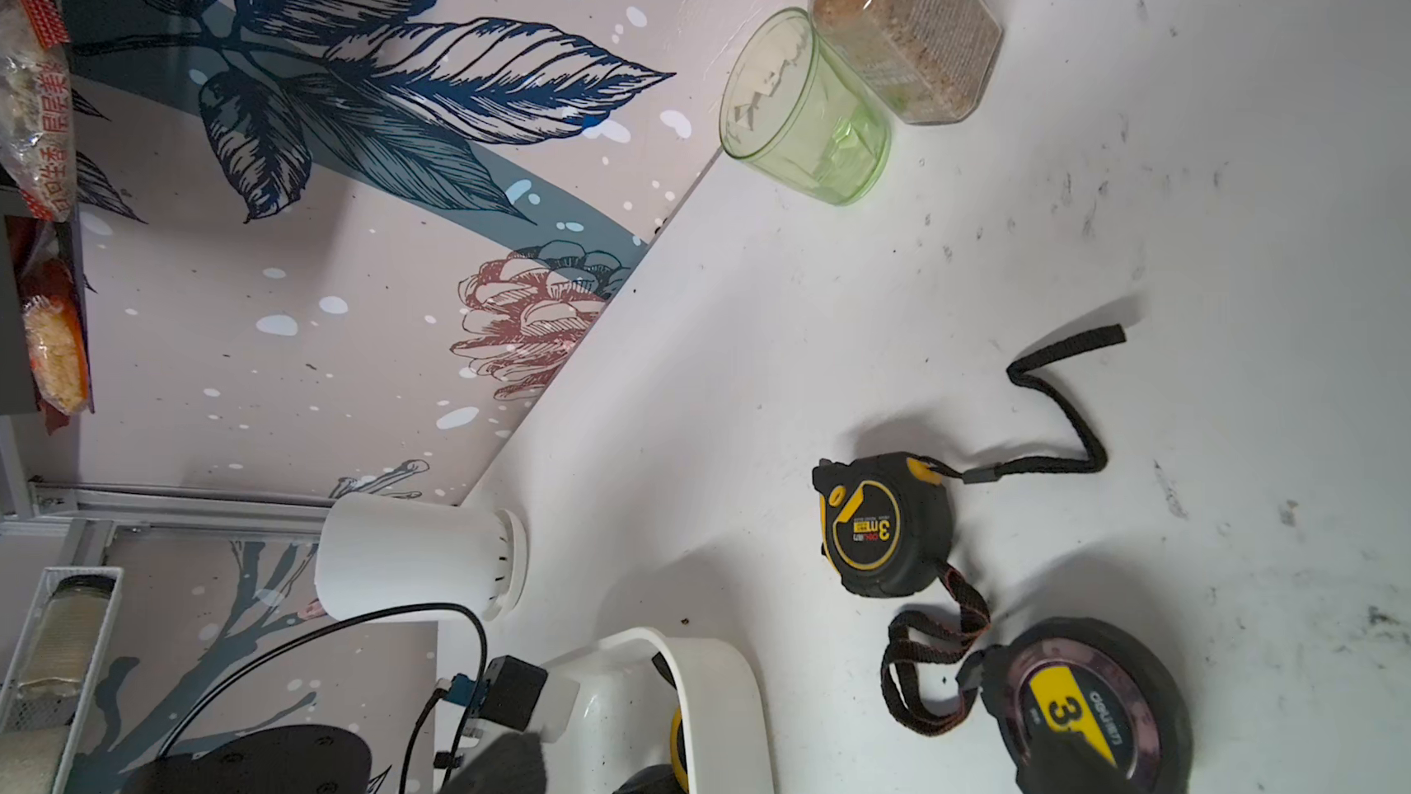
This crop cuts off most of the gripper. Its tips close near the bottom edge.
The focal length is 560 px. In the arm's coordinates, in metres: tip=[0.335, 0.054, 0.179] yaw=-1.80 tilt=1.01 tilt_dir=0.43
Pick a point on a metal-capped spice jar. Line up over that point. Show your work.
Metal-capped spice jar: at (904, 17)
Spot straight below the gripper: (1064, 689)
Gap right in the picture ≈ -0.021 m
Gap up in the picture ≈ 0.255 m
Picture right, in the arm's axes = (cos(yaw), sin(yaw)) = (cos(-1.80), sin(-1.80)) = (-0.227, -0.974)
Picture up, in the arm's axes = (-sin(yaw), cos(yaw)) = (0.974, -0.227)
Move = gap right × picture right + gap up × picture up = -0.021 × (-0.227, -0.974) + 0.255 × (0.974, -0.227) = (0.253, -0.037) m
Goal = tip + move = (0.335, 0.054) + (0.253, -0.037) = (0.588, 0.017) m
Length of the move = √(0.253² + (-0.037)²) = 0.256 m
Lined up before moving (within 0.02 m)? 0.256 ≥ 0.02, so no
